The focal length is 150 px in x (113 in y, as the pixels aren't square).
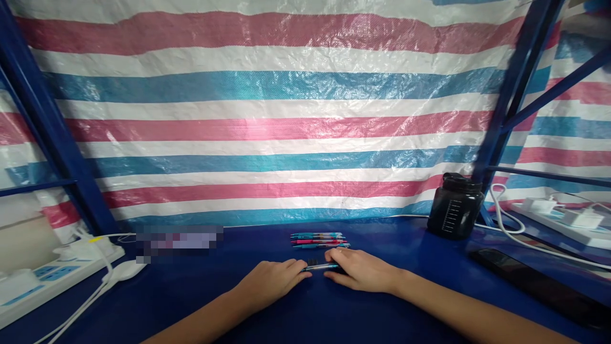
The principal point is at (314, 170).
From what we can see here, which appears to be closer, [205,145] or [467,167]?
[205,145]

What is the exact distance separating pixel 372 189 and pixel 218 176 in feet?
1.692

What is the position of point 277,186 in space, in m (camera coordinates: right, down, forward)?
(-0.127, 0.074, 0.530)

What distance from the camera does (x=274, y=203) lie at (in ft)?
1.786

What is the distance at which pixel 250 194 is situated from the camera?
0.536 meters

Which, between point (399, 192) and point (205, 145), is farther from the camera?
point (399, 192)

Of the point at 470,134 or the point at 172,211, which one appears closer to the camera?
the point at 470,134

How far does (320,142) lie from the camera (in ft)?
1.493

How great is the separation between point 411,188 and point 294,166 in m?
0.405

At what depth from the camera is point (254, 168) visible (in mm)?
492

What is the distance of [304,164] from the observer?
495 millimetres

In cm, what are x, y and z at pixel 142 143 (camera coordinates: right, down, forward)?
(-51.3, -10.5, 45.7)

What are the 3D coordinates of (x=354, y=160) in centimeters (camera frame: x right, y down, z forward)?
(13.2, -4.4, 50.2)

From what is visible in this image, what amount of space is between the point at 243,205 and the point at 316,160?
337mm

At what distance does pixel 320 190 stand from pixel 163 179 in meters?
0.512

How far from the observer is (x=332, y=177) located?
0.521 m

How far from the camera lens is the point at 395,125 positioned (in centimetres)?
46.9

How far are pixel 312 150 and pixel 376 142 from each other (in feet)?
0.679

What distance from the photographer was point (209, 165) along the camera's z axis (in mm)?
494

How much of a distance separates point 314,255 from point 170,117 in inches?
24.38

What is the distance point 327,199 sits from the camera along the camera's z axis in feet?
1.772
